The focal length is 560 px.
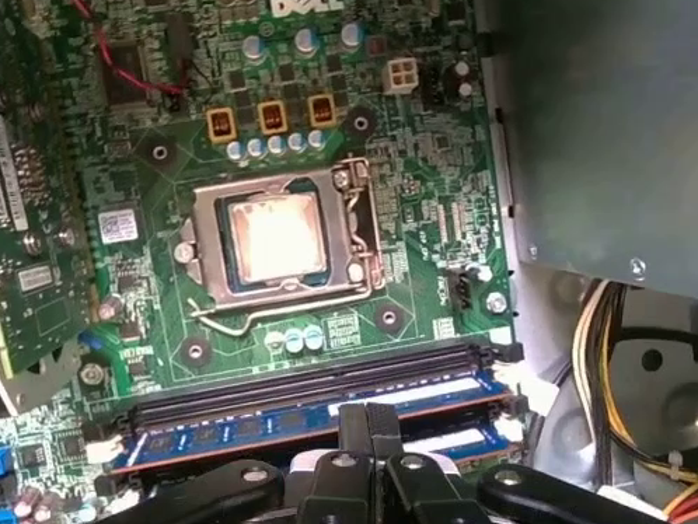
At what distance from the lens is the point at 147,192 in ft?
0.657

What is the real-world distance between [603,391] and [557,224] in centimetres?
8.4

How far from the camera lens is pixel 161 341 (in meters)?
0.206

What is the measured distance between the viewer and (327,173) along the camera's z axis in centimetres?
20.5

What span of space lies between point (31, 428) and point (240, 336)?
0.281ft

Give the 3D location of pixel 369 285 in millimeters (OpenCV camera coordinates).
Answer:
(8, 9, 213)

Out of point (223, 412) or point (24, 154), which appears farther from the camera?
point (223, 412)

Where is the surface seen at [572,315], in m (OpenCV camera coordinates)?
(0.095, 0.023, 0.241)

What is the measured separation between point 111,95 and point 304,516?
164mm

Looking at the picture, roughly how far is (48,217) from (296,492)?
0.113 m

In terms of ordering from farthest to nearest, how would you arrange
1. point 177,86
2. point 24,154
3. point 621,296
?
point 621,296
point 177,86
point 24,154

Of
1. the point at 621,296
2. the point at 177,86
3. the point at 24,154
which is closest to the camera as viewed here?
the point at 24,154

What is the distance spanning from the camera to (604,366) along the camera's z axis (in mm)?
235

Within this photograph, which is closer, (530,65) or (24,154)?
(24,154)

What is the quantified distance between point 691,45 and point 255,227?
0.458 feet

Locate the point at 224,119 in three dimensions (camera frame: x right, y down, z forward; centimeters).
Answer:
(-4.5, -5.1, 19.7)

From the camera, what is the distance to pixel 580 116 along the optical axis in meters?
0.174

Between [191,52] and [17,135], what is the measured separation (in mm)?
69

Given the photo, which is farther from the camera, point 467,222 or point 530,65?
point 467,222

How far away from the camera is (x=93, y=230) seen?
0.199 meters

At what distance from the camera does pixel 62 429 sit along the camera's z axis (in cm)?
20.4

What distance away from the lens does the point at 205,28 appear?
198 mm

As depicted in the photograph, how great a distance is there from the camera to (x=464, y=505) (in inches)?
3.91
